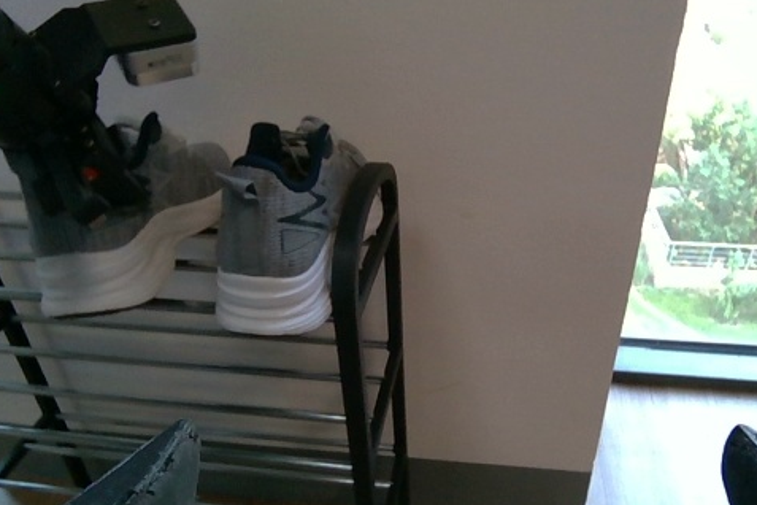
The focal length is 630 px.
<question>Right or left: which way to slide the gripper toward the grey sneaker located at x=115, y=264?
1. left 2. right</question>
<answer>1</answer>
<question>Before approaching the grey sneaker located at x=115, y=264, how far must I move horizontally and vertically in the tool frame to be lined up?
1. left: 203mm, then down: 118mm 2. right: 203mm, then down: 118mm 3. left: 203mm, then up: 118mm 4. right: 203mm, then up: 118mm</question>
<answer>1</answer>
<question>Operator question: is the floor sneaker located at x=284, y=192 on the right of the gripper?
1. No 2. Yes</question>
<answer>1</answer>
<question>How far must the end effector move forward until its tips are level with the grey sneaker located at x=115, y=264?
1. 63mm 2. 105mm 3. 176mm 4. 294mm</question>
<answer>4</answer>
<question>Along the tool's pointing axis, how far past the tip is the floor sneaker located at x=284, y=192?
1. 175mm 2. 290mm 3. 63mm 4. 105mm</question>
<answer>2</answer>
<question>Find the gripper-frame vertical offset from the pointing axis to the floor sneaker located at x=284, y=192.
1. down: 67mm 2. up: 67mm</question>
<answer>1</answer>
